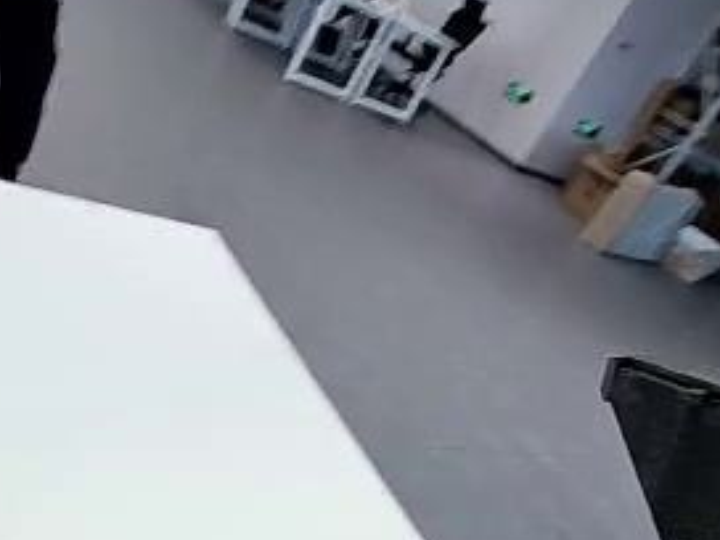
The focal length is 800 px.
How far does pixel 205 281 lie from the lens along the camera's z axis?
2.645 feet

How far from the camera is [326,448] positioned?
65.8 centimetres

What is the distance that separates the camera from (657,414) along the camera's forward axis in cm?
9.5

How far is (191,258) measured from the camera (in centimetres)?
84.0

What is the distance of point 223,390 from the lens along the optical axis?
0.657 meters

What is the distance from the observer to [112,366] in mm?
610

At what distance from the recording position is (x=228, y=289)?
2.689 ft
